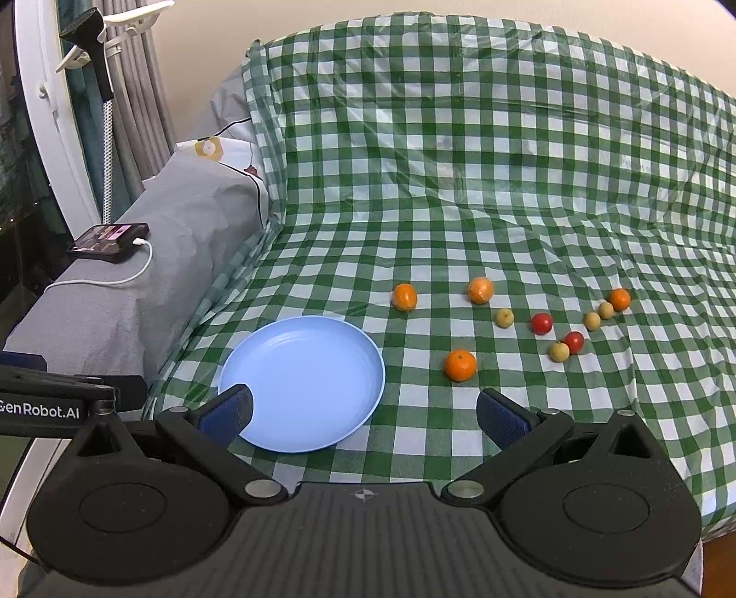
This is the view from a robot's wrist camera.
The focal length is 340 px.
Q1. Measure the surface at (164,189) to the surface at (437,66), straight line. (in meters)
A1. 0.568 m

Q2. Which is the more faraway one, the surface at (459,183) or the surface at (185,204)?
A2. the surface at (459,183)

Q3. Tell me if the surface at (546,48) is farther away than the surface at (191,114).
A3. no

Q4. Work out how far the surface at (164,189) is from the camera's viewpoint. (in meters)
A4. 0.504 m

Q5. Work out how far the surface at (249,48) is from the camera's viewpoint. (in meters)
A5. 0.597 m

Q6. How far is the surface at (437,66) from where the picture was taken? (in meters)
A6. 0.556 m

